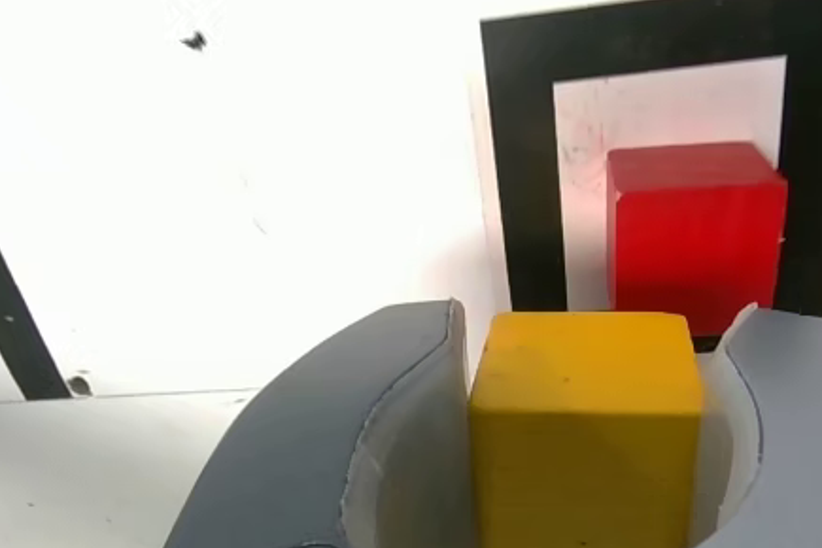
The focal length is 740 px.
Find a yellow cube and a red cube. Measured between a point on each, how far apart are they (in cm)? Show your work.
Yellow cube: at (569, 522), depth ≈ 12.8 cm
Red cube: at (696, 223), depth ≈ 18.0 cm
Offset in the image plane ≈ 7.4 cm
Depth offset = 18.0 − 12.8 = 5.2 cm
Total distance = √(offset in the image plane² + depth offset²) = √(7.4² + 5.2²) = 9.0 cm
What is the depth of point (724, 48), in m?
0.193
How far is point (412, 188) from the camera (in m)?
0.221
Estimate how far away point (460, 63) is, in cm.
20.2
